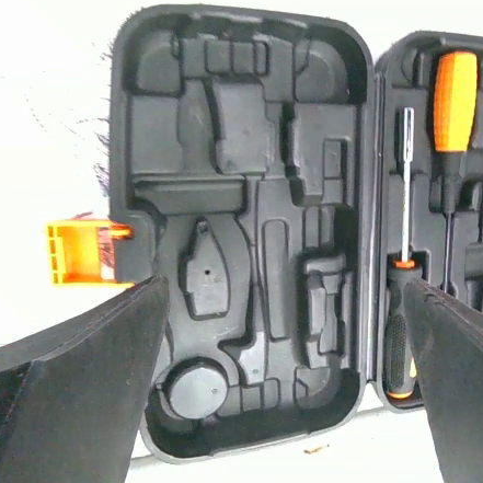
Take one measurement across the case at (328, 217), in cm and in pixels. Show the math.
Actual size ≈ 25.2 cm
Edges: (320, 432), (336, 20)
Size in the image = √((336 - 320)² + (432 - 20)²) = 412 px
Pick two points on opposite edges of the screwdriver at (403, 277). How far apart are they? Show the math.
Actual size ≈ 19.8 cm
Edges: (398, 399), (411, 108)
Size in the image = √((411 - 398)² + (399 - 108)²) = 291 px
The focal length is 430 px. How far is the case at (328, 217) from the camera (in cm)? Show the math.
Distance from the camera = focal length · actual size / size in the image = 430 · 25.2 / 412 = 26.3 cm
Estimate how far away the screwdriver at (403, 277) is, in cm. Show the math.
Distance from the camera = focal length · actual size / size in the image = 430 · 19.8 / 291 = 29.3 cm
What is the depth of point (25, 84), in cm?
21.5
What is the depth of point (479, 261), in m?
0.31
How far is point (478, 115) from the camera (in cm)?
28.7
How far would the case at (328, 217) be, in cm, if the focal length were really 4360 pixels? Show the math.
Distance from the camera = focal length · actual size / size in the image = 4360 · 25.2 / 412 = 266.7 cm
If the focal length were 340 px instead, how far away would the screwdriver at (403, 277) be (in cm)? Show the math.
Distance from the camera = focal length · actual size / size in the image = 340 · 19.8 / 291 = 23.1 cm
